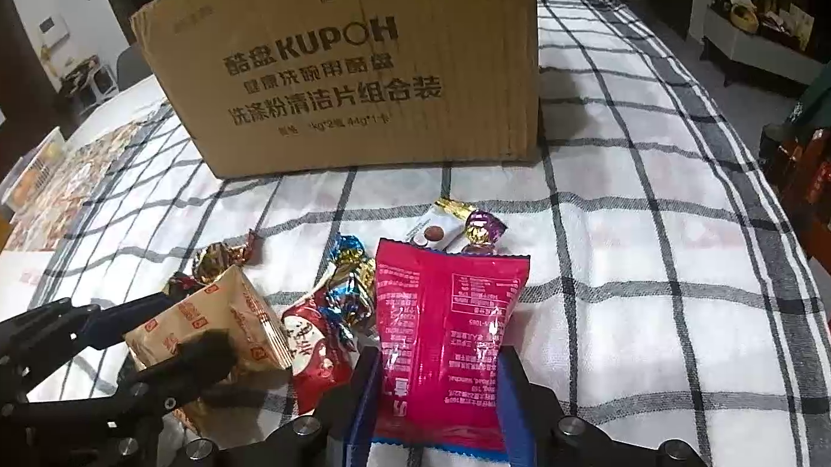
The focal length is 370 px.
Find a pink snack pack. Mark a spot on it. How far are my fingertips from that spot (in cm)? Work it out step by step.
Where the fingertips would meet: pixel (440, 358), depth ≈ 12.9 cm
Pink snack pack: pixel (443, 308), depth ≈ 11.8 cm
Ahead = object depth - fingertip depth = 11.8 - 12.9 = -1.1 cm
Right of the fingertips ≈ 0.1 cm
Down from the fingertips ≈ -2.0 cm
Total distance = √(ahead² + right² + down²) = √((-1.1)² + 0.1² + (-2.0)²) = 2.3 cm
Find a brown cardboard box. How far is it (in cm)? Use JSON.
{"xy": [373, 32], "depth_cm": 14.6}
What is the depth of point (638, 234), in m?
0.17
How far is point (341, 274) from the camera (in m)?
0.16
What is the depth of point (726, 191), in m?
0.17
